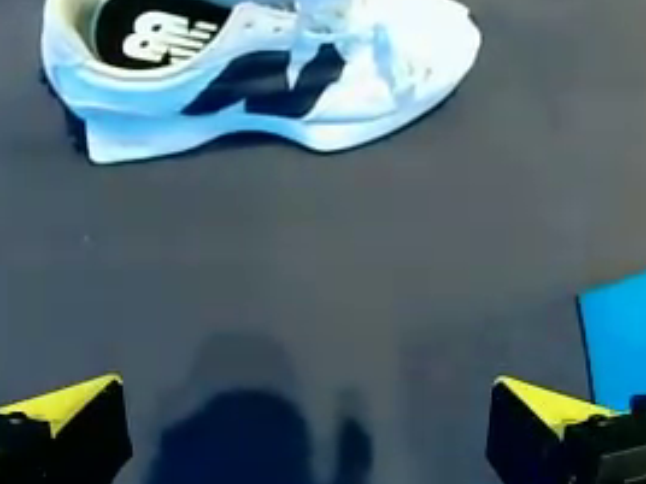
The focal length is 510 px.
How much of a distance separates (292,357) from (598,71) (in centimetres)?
36.7

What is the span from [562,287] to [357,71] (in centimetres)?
21.3

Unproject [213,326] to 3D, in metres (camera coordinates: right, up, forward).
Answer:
(-0.067, -0.052, 0.304)

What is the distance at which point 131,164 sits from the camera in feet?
1.05

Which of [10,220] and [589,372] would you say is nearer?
[10,220]

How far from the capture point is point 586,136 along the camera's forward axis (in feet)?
1.24

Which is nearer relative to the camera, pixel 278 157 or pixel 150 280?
pixel 150 280

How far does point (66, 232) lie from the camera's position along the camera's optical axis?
0.30 m

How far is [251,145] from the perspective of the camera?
335 mm

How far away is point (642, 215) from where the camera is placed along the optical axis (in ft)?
1.21

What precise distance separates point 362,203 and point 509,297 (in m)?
0.12

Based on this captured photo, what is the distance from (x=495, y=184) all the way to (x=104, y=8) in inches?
11.31

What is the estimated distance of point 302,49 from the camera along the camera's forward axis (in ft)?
0.89

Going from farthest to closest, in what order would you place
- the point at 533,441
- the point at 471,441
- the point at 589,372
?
the point at 589,372
the point at 471,441
the point at 533,441

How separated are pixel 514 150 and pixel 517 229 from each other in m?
0.06

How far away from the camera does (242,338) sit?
1.000 ft

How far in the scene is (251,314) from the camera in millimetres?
309

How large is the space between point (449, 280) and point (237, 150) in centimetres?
16.7

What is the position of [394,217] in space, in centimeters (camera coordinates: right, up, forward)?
(4.8, 1.6, 33.7)

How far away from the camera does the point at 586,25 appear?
414 mm

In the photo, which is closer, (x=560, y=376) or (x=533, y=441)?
(x=533, y=441)

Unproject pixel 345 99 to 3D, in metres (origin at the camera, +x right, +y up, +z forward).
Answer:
(0.014, 0.088, 0.306)

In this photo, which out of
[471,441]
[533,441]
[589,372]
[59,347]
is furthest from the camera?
[589,372]
